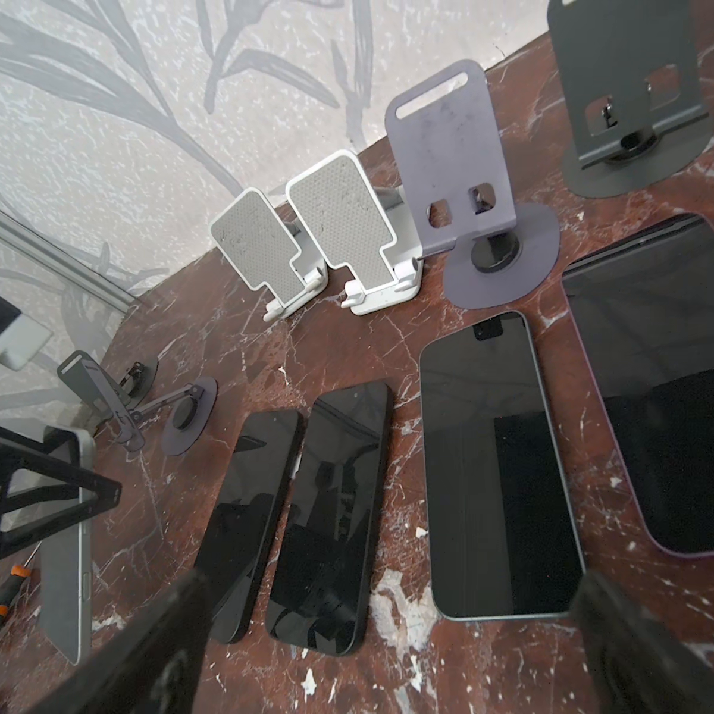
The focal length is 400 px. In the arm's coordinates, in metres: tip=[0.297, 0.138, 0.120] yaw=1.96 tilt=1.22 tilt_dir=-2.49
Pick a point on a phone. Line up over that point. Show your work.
Phone: pixel (66, 557)
Going straight down, the gripper lands at: (536, 634)
Offset right in the image ≈ -0.297 m
Offset up in the image ≈ 0.056 m
Image right, in the arm's axes = (cos(yaw), sin(yaw)) = (cos(1.96), sin(1.96)) = (-0.379, 0.925)
Image up, in the arm's axes = (-sin(yaw), cos(yaw)) = (-0.925, -0.379)
Move = offset right × image right + offset up × image up = -0.297 × (-0.379, 0.925) + 0.056 × (-0.925, -0.379) = (0.061, -0.296) m
Target = tip + move = (0.297, 0.138) + (0.061, -0.296) = (0.358, -0.158) m
Length of the move = √(0.061² + (-0.296)²) = 0.302 m
Lined up already (within 0.02 m)? 0.302 ≥ 0.02, so no
